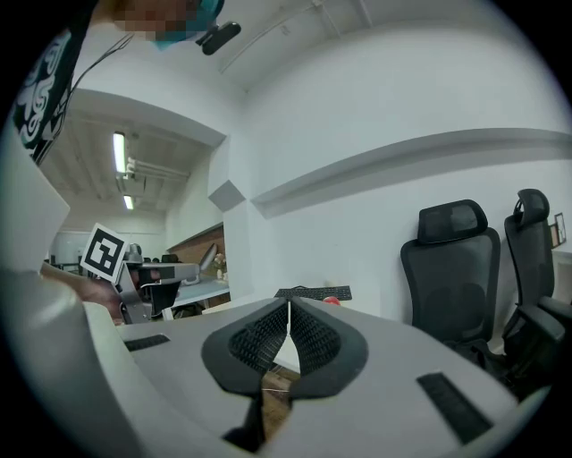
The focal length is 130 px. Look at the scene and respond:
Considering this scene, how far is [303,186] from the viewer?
1001 mm

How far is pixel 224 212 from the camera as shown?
1.368 meters

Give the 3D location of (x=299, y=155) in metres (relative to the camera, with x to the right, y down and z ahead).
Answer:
(0.080, -0.517, 0.853)

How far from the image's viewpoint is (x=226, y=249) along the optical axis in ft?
4.307

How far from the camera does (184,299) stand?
1.040 metres

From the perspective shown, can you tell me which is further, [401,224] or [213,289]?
[213,289]

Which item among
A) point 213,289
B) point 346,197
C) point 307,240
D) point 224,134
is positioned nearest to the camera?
point 346,197

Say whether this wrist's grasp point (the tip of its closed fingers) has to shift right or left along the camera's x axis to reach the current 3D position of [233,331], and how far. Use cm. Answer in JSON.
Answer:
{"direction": "left", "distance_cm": 2.0}

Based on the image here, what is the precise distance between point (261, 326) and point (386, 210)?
2.866 ft

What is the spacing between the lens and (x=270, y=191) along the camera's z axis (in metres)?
1.030

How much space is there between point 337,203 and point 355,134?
441mm

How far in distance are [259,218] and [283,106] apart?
3.468ft

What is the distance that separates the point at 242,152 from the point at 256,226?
0.734m

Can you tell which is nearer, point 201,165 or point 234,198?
point 234,198

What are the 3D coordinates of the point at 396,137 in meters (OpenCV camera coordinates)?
(0.564, -0.487, 0.507)

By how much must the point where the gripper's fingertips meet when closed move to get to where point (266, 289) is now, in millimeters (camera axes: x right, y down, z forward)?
(-166, 422, 929)

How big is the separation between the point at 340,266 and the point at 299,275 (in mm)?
324

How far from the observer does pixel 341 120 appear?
2.227 feet

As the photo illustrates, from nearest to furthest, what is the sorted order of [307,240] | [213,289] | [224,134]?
[307,240], [224,134], [213,289]

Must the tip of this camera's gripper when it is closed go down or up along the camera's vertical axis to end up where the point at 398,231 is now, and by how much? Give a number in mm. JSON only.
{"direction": "up", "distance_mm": 50}

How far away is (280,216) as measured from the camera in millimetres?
1146

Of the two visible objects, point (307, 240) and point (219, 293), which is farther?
point (219, 293)

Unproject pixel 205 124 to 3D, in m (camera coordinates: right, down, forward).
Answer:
(-0.788, -1.005, 0.968)

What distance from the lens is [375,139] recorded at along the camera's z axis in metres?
0.572

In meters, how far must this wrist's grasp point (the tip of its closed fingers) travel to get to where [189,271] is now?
0.170

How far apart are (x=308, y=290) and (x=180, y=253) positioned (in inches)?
168.16

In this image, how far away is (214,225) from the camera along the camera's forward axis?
1709mm
